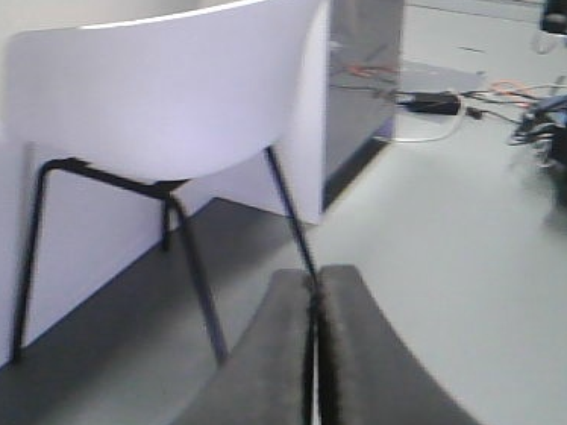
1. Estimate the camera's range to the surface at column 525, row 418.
Depth: 1.42 m.
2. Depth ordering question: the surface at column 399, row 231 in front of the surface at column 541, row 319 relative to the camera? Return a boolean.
False
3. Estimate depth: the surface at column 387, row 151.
2.42 m.
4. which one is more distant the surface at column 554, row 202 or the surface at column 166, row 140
That would be the surface at column 554, row 202.
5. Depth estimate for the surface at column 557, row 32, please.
Around 2.09 m.
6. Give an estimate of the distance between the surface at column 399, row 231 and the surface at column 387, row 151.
It's about 0.50 m.
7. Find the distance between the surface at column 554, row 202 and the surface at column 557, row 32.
Roughly 0.49 m in a straight line.
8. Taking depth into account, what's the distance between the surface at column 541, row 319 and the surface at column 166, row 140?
About 0.98 m.
